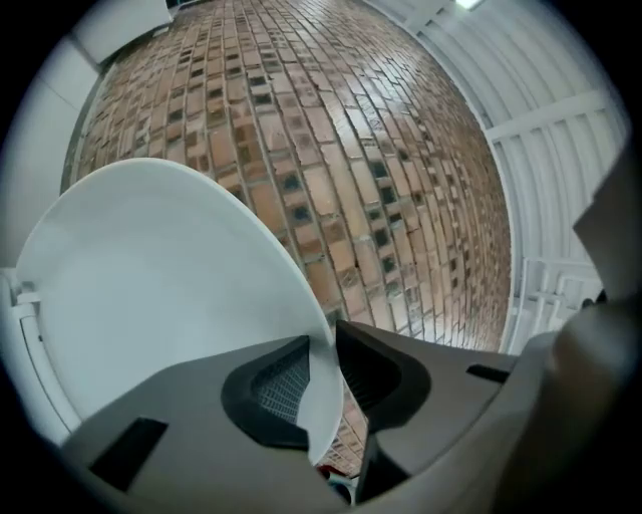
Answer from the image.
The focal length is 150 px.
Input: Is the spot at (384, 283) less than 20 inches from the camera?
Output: Yes.
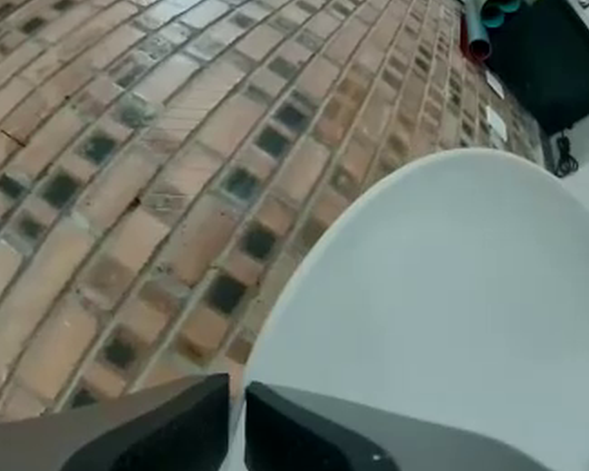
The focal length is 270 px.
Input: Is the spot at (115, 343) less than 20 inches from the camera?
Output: Yes.
